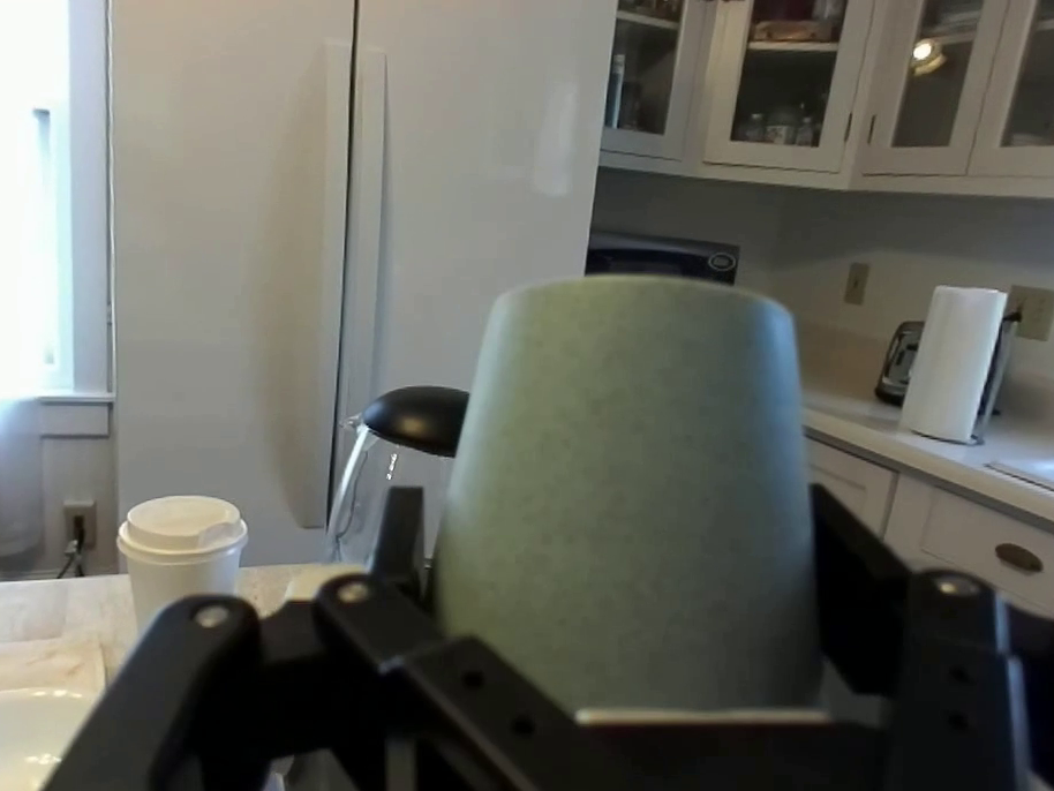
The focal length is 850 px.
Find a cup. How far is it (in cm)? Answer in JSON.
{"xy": [182, 532], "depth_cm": 58.0}
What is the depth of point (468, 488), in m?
0.138
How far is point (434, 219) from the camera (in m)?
1.499
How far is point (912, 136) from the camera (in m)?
1.782
